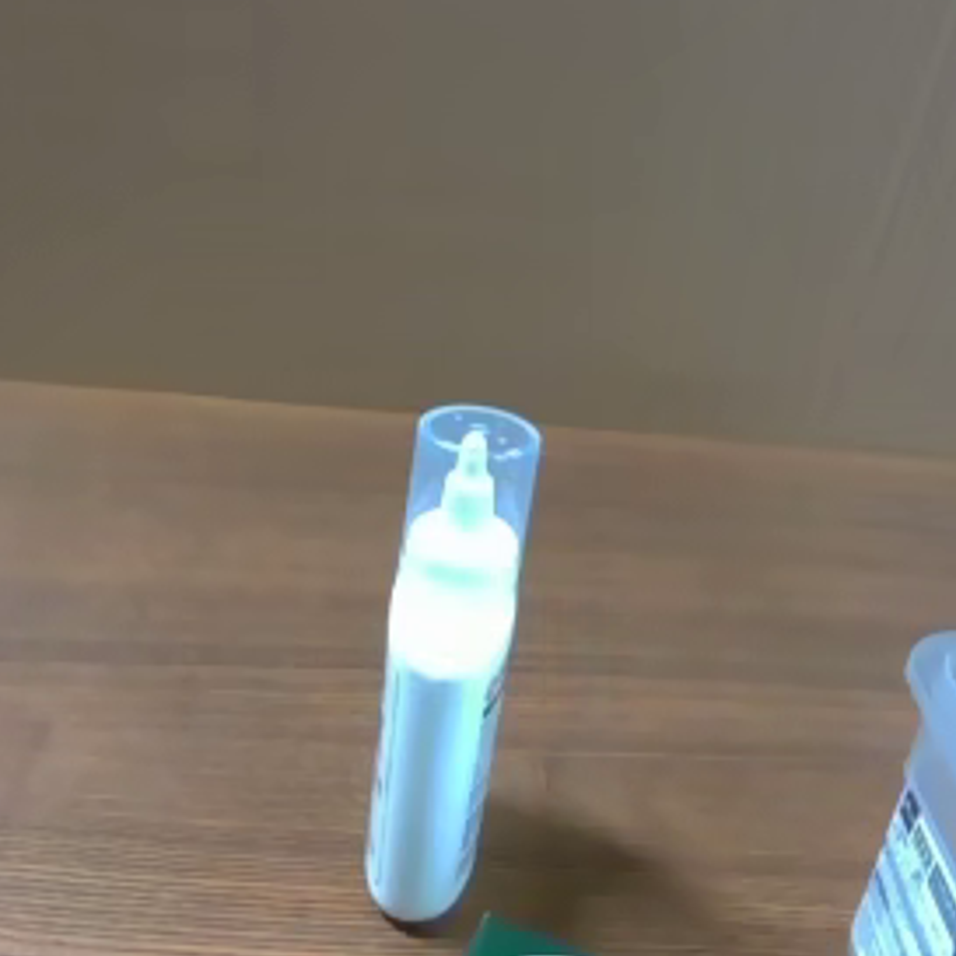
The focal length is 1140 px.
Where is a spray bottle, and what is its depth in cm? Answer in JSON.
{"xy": [453, 681], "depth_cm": 27.1}
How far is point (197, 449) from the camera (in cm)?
56.8
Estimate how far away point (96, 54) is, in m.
0.54
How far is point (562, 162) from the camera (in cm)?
56.7
